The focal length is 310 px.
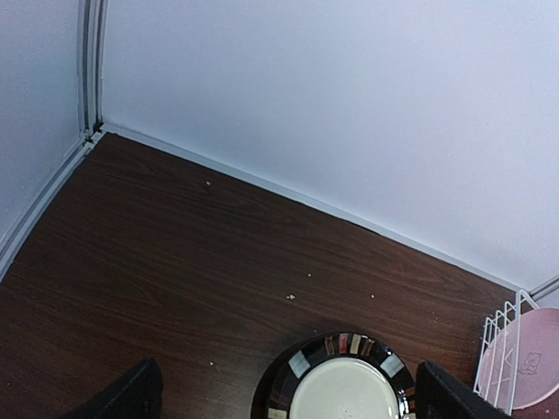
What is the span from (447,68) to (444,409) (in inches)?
16.36

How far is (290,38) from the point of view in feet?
1.176

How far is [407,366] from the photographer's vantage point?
1.292 feet

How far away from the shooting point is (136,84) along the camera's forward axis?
43.0 centimetres

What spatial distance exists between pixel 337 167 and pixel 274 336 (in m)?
0.282

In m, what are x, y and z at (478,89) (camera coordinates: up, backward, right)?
(0.175, -0.355, 0.282)

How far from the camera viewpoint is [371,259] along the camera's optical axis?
500 mm

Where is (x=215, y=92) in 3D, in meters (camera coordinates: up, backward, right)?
(0.174, -0.430, -0.095)

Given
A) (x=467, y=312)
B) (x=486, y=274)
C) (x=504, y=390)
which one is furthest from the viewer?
(x=486, y=274)

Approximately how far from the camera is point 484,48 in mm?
312

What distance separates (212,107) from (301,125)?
0.454 ft

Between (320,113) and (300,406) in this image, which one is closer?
(300,406)

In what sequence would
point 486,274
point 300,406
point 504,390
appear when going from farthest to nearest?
point 486,274 → point 504,390 → point 300,406

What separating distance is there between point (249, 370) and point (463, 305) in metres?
0.447

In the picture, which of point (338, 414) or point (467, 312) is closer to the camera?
point (338, 414)

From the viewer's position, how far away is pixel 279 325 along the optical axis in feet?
1.212

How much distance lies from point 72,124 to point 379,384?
61.1 centimetres

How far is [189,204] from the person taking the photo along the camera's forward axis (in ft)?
1.421

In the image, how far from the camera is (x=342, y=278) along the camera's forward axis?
45.4 centimetres

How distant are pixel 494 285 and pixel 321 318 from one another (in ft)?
1.650

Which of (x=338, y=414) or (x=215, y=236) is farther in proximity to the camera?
(x=215, y=236)

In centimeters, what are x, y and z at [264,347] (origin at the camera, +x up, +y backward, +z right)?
(-16.5, -34.6, -1.8)

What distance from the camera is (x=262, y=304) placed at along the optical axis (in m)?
0.380
